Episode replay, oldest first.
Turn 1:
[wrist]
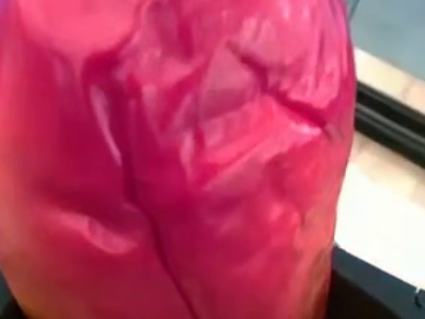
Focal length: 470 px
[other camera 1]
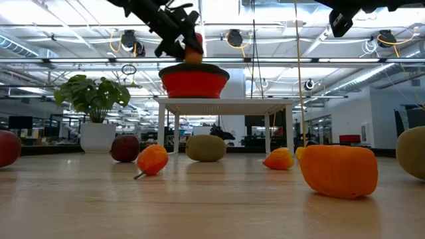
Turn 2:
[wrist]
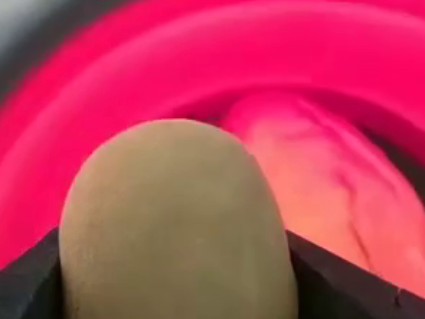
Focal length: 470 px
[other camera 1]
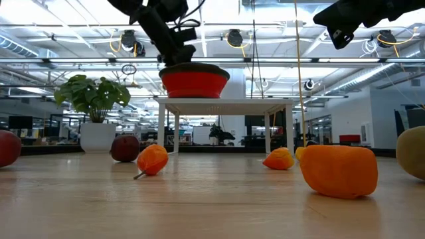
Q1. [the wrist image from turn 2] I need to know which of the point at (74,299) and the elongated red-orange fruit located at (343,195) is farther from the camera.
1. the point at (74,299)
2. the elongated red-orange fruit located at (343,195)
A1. 2.

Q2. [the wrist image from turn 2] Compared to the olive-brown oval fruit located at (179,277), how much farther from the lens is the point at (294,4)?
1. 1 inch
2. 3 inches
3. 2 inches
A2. 2.

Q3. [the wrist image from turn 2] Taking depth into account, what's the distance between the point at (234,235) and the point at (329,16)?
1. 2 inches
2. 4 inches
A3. 2.

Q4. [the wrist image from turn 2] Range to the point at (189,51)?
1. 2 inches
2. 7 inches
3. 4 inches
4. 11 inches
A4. 2.

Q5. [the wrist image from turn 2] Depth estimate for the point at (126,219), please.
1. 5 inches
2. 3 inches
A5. 2.

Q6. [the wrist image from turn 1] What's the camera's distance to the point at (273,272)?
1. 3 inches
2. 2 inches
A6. 1.

